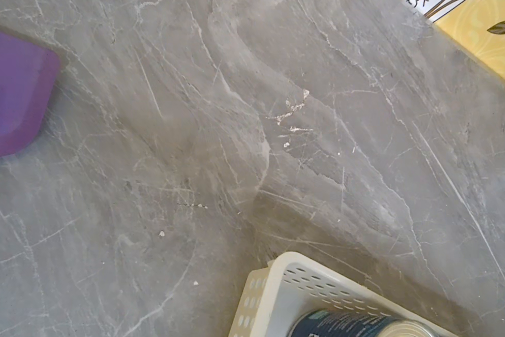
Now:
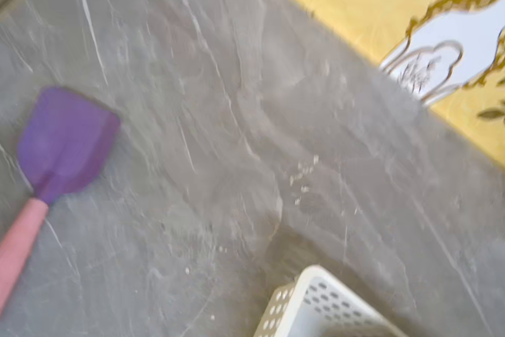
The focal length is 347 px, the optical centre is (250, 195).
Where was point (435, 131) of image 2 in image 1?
[442, 51]
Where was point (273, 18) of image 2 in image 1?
out of view
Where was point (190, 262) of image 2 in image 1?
[165, 224]
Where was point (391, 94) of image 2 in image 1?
[391, 10]
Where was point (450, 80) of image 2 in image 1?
out of view
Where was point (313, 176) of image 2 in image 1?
[304, 113]
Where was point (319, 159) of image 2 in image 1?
[310, 93]
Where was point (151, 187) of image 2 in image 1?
[111, 139]
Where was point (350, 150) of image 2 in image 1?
[346, 80]
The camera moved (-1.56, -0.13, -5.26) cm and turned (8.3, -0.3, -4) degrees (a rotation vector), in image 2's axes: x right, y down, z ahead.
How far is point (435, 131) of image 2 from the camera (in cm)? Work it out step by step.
Same point in image 1: (442, 51)
Lens distortion: small, but non-square pixels can throw off triangulation
Estimated depth ≈ 59.5 cm
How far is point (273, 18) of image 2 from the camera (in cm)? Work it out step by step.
Same point in image 1: out of view, so can't triangulate
Estimated depth ≈ 51.2 cm
